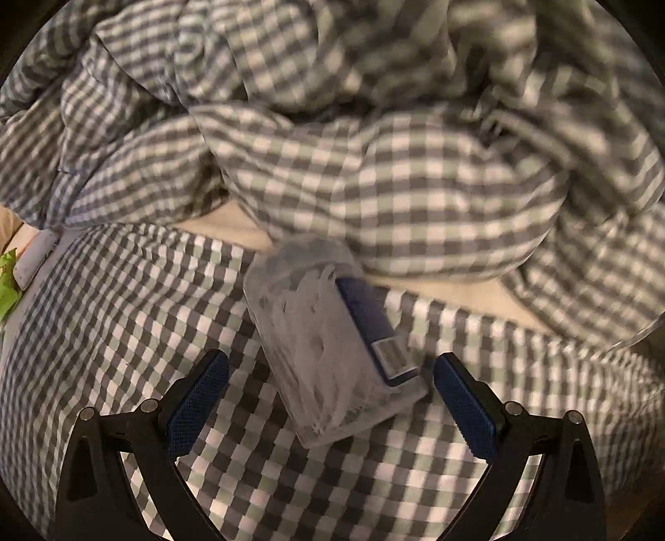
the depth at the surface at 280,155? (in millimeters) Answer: Maybe 144 millimeters.
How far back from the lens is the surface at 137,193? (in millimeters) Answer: Around 172 millimeters.
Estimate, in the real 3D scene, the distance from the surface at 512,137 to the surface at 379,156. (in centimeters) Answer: Roughly 7.9 centimeters in a straight line.
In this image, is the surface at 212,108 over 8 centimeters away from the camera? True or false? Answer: true
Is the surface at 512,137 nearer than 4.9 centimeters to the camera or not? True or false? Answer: false
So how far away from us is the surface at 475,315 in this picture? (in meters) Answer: 0.148 meters, roughly.
